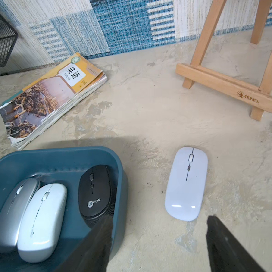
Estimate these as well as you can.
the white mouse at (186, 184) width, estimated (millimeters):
57
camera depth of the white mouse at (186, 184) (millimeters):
245
